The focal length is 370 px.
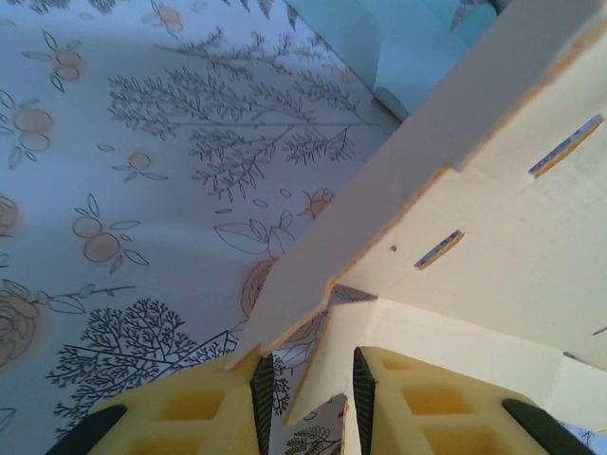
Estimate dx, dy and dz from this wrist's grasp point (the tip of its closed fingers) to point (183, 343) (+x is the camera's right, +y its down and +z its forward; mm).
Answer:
(-50, 11, 50)

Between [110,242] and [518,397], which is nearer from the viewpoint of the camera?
[518,397]

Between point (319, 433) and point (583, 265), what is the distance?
0.410ft

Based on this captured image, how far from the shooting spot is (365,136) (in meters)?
0.23

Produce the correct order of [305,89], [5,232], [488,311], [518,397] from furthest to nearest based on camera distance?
[305,89], [488,311], [5,232], [518,397]

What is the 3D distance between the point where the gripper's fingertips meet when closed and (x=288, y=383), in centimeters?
6.9

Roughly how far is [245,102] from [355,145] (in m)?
0.07

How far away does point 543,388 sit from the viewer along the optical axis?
0.656 ft

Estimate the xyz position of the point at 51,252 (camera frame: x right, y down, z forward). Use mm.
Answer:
(-95, 9, 136)

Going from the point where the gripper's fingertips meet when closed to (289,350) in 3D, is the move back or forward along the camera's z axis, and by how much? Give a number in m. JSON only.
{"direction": "forward", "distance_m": 0.067}

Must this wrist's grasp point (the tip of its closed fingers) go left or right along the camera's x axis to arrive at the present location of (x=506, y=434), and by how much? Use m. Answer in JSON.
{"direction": "right", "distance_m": 0.028}

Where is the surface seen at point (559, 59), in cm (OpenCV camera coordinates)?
(4.2, -2.8, 6.1)

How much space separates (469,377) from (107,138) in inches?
6.45

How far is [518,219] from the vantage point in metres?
0.11

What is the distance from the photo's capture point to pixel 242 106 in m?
0.20

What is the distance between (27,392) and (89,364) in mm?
18

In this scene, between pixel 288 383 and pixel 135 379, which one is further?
pixel 288 383

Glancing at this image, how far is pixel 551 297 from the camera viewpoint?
0.511 ft

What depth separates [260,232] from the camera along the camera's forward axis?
0.575ft

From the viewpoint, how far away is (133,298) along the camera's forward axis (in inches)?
5.60

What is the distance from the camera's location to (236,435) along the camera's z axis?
0.06m

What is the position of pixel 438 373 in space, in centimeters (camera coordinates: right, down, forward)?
(2.7, 2.9, 7.4)

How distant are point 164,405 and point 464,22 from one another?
0.37 m

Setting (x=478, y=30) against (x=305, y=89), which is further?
(x=478, y=30)

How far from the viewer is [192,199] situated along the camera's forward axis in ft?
0.55

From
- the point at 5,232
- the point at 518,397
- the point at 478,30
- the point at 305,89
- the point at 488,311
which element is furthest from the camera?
the point at 478,30

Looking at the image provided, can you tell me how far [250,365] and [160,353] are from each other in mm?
76
